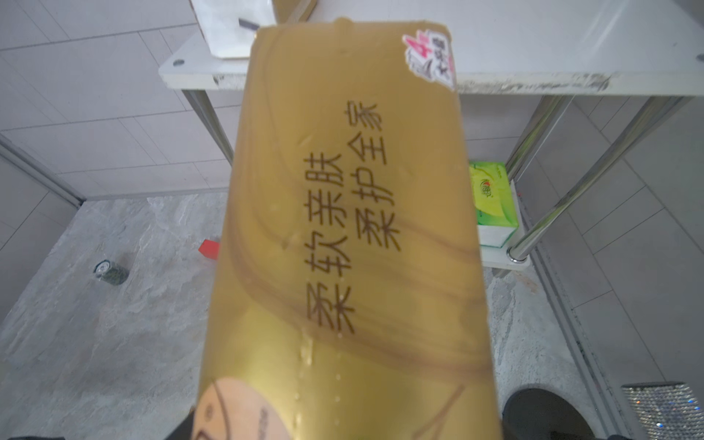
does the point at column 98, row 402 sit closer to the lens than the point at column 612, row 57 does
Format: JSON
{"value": false}

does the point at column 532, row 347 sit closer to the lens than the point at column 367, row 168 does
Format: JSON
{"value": false}

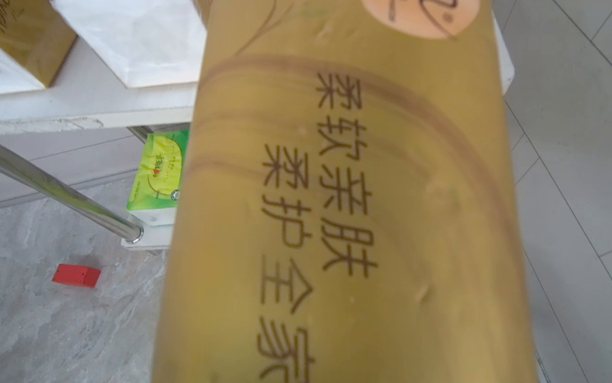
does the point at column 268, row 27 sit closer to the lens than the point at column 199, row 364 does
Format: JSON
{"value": false}

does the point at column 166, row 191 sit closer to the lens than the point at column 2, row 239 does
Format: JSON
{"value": true}

